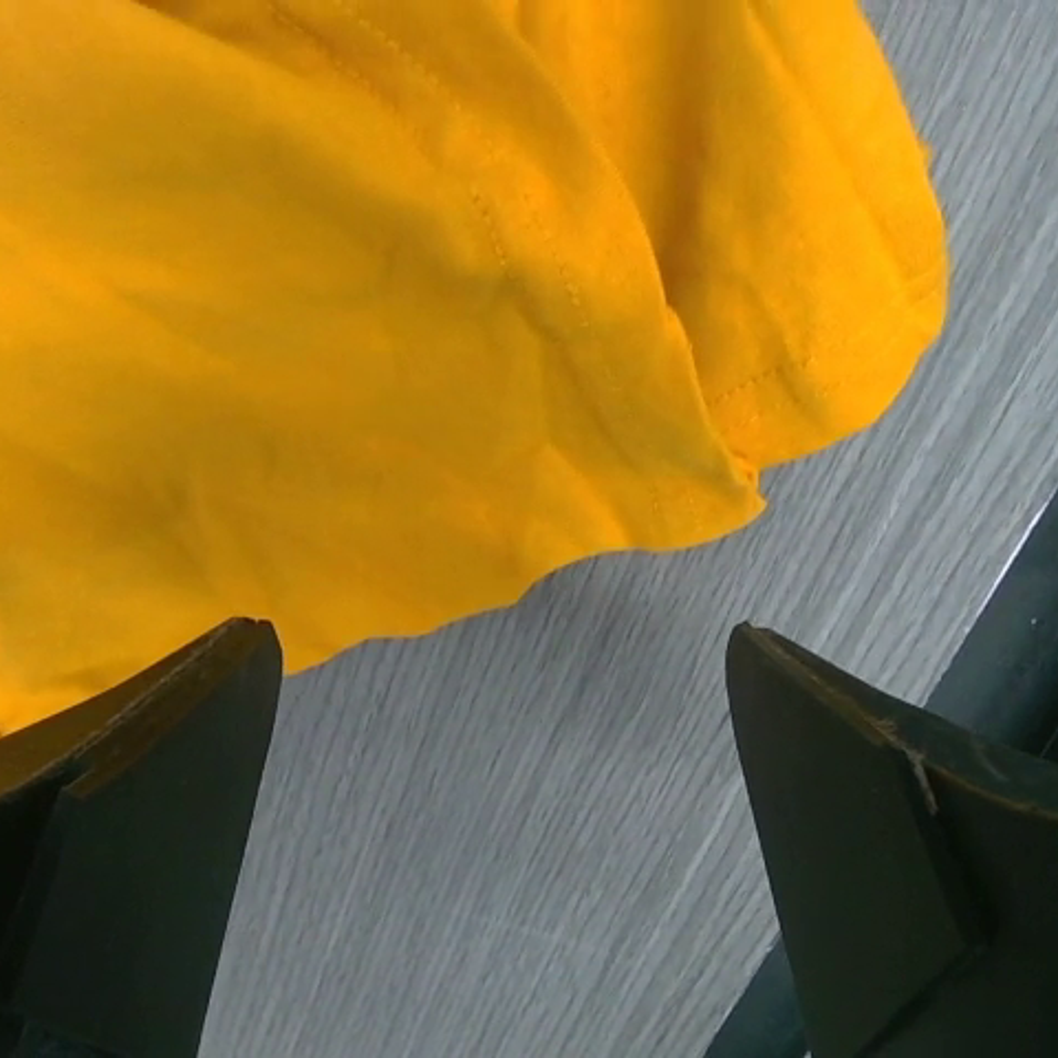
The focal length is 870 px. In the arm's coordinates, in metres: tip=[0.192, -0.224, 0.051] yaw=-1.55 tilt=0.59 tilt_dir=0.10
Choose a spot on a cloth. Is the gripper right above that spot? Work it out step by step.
Cloth: pixel (325, 318)
Where the gripper would land: (509, 582)
Offset right in the image ≈ -0.028 m
Offset up in the image ≈ 0.054 m
Image right, in the arm's axes = (cos(yaw), sin(yaw)) = (cos(-1.55), sin(-1.55)) = (0.021, -1.000)
Image up, in the arm's axes = (-sin(yaw), cos(yaw)) = (1.000, 0.021)
Move = offset right * image right + offset up * image up = -0.028 * (0.021, -1.000) + 0.054 * (1.000, 0.021) = (0.053, 0.029) m
New position = tip + move = (0.192, -0.224) + (0.053, 0.029) = (0.245, -0.195) m
Distance to move = sqrt(0.053^2 + 0.029^2) = 0.060 m
Lined up (within 0.02 m)? 0.060 >= 0.02, so no
